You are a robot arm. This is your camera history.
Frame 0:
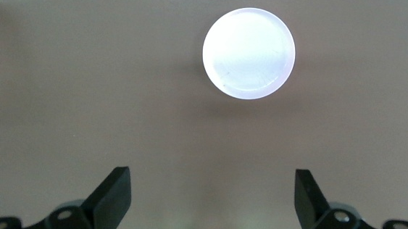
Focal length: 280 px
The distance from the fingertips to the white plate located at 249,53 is 0.422 metres.
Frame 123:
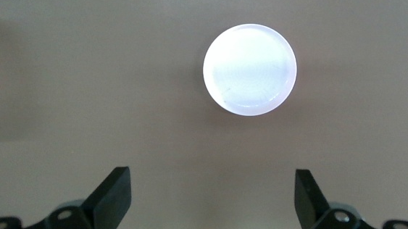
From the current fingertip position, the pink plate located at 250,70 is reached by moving 0.048 metres to the right, 0.019 metres up and 0.407 metres forward.
